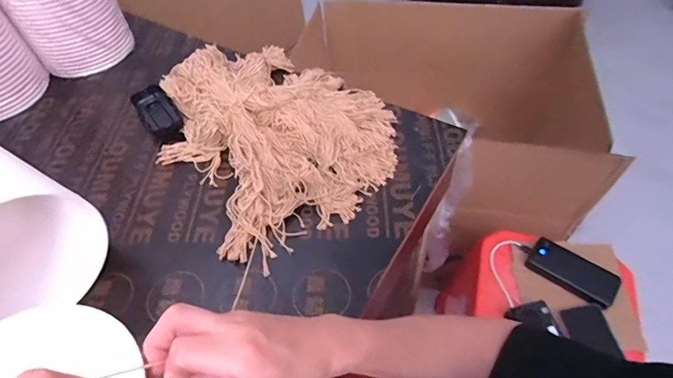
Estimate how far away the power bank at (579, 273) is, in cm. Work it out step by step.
Edge pixels: (529, 250), (616, 296)
Real size ≈ 18.9 cm
Size in pixels = √((616 − 529)² + (296 − 250)²) = 98 px
Focal length ≈ 410 px
Distance = focal length × real size / size in pixels = 410 × 18.9 / 98 = 79.1 cm
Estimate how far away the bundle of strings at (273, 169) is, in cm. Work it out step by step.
Edge pixels: (156, 159), (397, 159)
Real size ≈ 34.7 cm
Size in pixels = 397 − 156 = 241 px
Distance = focal length × real size / size in pixels = 410 × 34.7 / 241 = 59.0 cm
